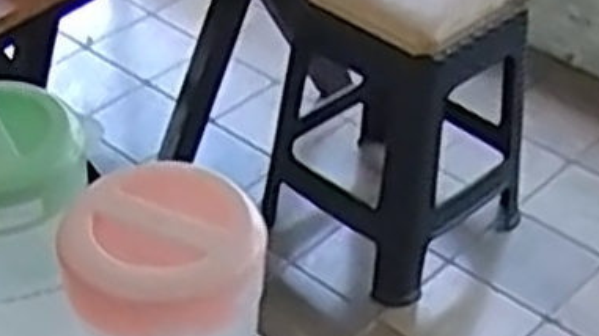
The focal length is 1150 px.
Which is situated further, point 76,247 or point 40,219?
point 40,219

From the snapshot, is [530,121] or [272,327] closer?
[272,327]

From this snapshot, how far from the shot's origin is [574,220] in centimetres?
221.4

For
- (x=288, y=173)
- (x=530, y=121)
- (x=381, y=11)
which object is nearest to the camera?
(x=381, y=11)

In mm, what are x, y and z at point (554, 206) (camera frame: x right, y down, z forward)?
(479, 74, 2230)

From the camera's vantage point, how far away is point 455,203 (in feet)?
6.535

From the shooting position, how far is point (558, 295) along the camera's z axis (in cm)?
207.6

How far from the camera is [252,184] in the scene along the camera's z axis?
94.02 inches

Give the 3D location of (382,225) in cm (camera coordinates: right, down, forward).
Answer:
(13.7, 9.6, 192.8)

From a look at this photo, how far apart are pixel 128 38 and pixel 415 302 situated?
3.857 ft

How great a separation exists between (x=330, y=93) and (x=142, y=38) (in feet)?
2.457

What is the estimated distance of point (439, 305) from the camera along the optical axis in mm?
2127

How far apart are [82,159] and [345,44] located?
1544 millimetres

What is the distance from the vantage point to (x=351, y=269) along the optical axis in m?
2.156

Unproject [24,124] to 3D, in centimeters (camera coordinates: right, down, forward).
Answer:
(-18.8, -3.0, 77.6)

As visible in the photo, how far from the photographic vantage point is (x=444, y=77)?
180.9 cm

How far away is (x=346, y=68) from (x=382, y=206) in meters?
0.483

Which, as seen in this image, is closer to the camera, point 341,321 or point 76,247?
point 76,247

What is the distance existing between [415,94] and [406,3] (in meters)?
0.144

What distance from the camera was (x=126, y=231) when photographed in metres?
0.707

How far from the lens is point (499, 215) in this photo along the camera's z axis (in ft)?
7.167

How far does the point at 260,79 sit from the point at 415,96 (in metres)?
0.660

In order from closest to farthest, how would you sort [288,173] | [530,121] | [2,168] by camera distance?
[2,168] < [288,173] < [530,121]
